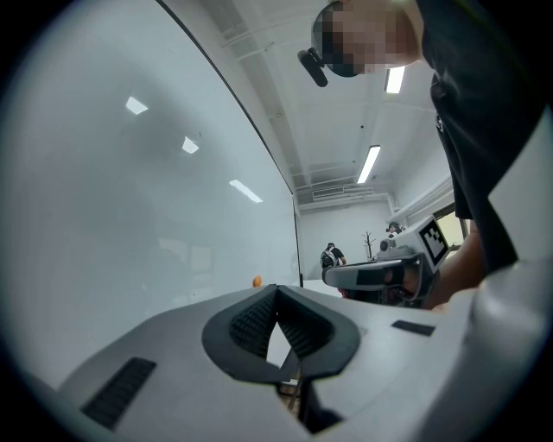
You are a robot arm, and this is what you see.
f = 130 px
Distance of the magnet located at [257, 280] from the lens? 31.0 cm
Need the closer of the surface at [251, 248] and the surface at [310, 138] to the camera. The surface at [251, 248]
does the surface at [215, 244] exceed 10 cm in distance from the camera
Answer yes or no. Yes
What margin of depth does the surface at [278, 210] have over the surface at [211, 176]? 36.1 cm
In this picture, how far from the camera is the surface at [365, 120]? 178.1 cm
